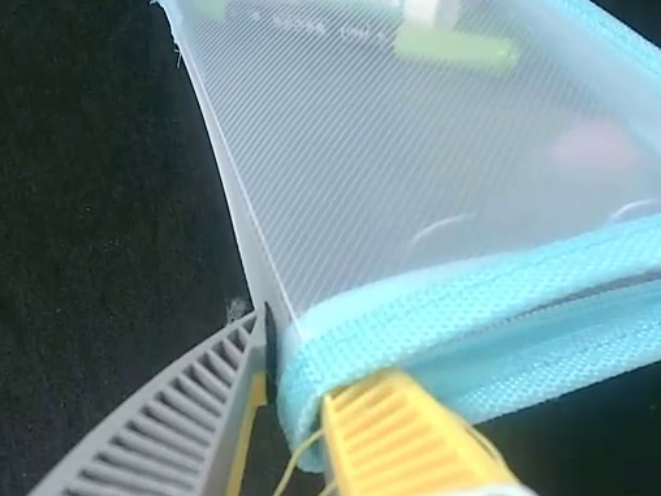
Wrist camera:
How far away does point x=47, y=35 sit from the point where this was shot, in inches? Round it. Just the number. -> 10
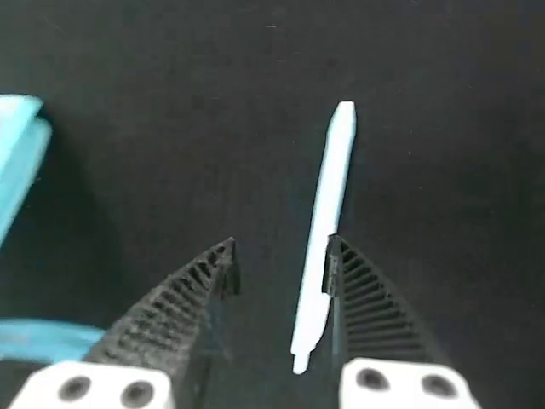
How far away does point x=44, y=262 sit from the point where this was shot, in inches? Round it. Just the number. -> 9
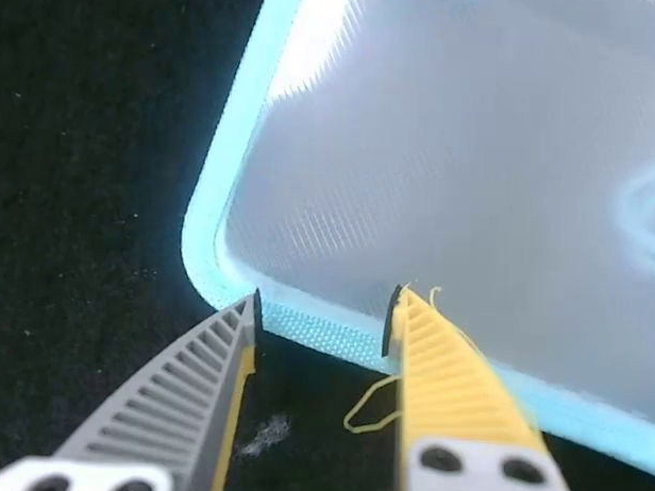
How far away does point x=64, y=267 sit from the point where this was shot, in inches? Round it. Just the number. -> 6
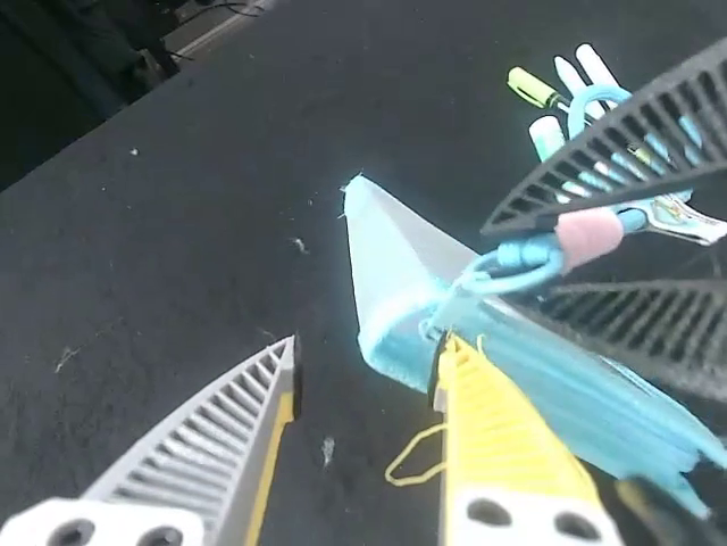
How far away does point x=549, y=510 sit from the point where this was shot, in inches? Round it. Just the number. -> 3
